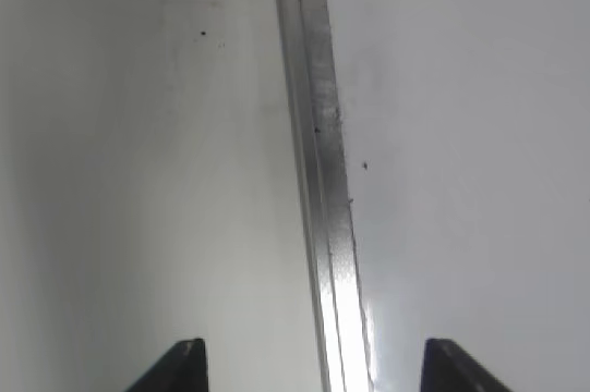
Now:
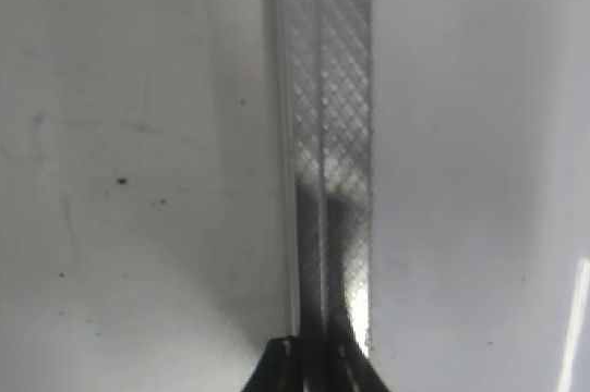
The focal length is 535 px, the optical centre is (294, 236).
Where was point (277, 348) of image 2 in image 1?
on the gripper
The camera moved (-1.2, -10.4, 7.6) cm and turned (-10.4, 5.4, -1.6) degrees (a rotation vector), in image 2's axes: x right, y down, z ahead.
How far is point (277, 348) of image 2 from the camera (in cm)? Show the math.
Match in image 1: it moves with the camera, so can't triangulate
Estimated depth ≈ 10.9 cm
